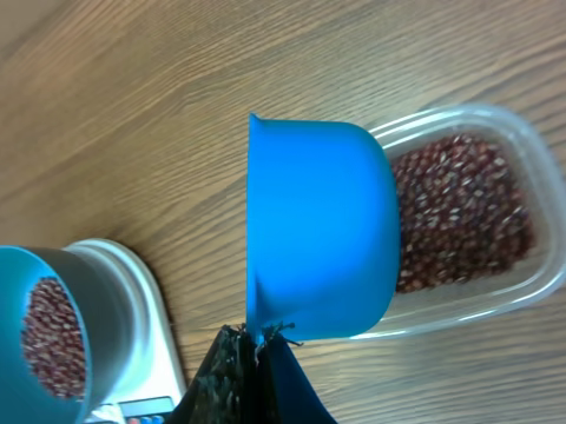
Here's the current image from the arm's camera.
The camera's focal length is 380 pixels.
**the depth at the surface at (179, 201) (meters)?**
0.356 meters.

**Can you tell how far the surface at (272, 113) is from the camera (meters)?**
0.324 meters.

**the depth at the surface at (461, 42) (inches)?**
10.9 inches.

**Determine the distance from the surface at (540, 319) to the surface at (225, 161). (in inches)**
10.3 inches.

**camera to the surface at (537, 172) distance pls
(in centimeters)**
20.5 centimeters.

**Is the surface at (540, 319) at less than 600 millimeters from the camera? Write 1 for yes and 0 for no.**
1

